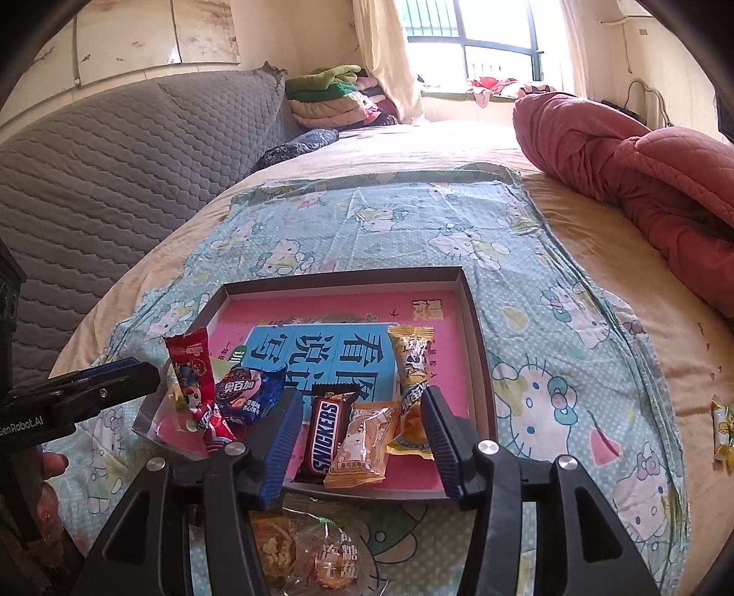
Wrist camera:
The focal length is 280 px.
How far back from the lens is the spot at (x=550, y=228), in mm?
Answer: 383
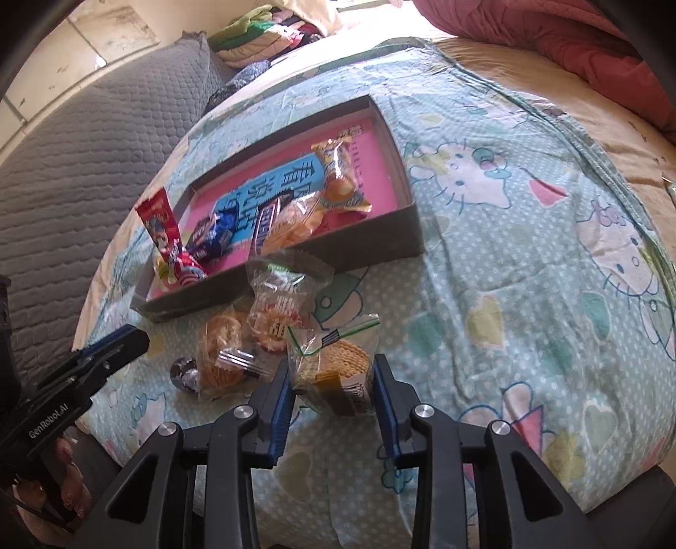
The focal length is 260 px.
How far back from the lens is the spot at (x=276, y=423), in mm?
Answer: 76
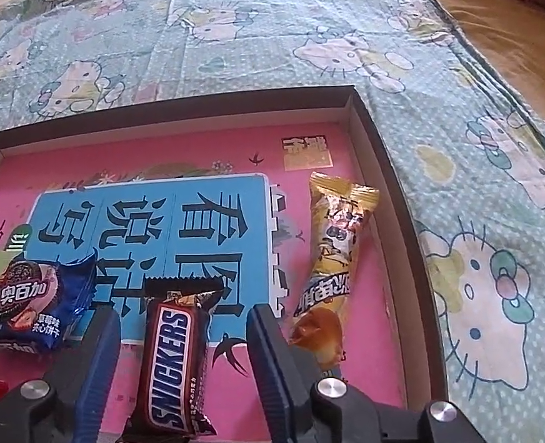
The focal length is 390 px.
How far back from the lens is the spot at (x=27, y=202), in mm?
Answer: 243
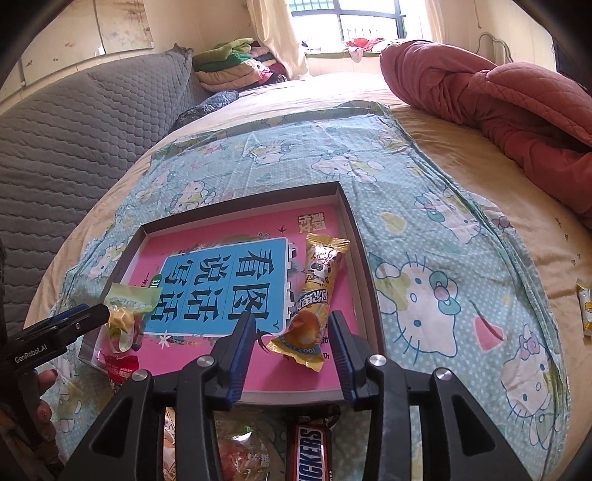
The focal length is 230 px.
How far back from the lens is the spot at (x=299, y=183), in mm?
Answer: 329
